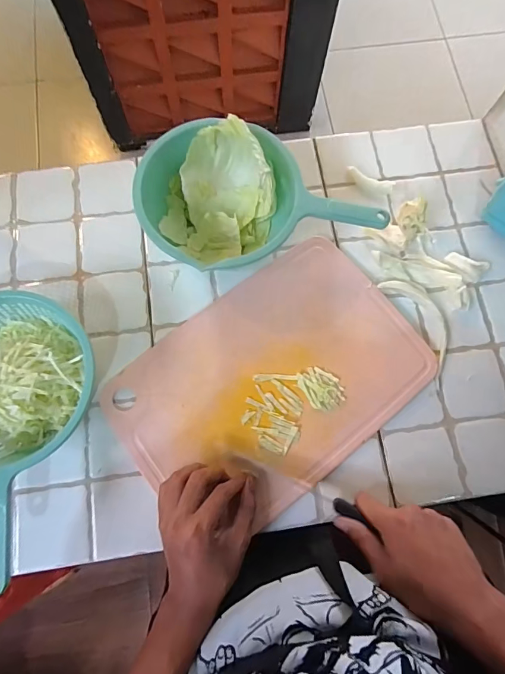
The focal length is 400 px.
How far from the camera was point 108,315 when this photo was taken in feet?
1.622

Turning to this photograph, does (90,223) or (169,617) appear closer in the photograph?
(169,617)

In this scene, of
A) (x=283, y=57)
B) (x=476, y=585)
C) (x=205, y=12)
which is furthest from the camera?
(x=283, y=57)

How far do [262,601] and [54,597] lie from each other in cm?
122.4

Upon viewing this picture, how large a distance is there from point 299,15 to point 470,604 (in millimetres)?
1470

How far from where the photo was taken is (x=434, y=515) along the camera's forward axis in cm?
39.2

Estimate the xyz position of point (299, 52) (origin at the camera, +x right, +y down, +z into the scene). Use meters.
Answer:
(0.155, -0.933, 1.302)

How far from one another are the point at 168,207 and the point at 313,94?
125.3 centimetres

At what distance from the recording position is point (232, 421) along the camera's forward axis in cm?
45.7

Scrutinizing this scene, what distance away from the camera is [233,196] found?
519 mm

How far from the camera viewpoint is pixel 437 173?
0.555m

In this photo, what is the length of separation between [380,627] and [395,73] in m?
2.121

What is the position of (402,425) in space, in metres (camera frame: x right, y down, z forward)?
(0.173, 0.102, 0.458)

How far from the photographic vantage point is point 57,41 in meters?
1.705

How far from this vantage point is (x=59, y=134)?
1825 millimetres

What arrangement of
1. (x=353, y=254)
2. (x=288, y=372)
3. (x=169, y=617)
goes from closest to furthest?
1. (x=169, y=617)
2. (x=288, y=372)
3. (x=353, y=254)

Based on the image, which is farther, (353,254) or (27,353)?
(353,254)

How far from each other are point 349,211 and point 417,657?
0.404 meters

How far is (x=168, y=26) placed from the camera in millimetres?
1174

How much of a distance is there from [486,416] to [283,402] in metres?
0.241

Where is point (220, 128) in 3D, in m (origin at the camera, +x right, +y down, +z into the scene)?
(-0.038, -0.247, 0.470)

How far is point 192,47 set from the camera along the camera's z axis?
125.6 centimetres
